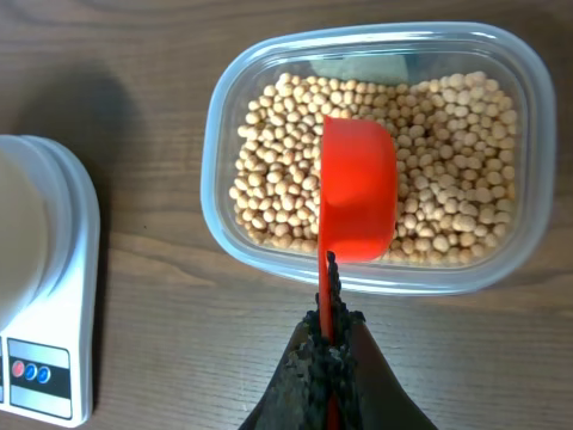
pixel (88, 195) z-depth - 31.0 centimeters
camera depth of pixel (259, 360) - 26.4 centimeters
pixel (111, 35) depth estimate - 33.5 centimeters
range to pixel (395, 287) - 16.6 centimeters
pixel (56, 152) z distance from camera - 31.7 centimeters
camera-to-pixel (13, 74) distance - 37.8 centimeters
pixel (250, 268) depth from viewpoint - 27.1 centimeters
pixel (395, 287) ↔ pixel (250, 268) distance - 12.8 centimeters
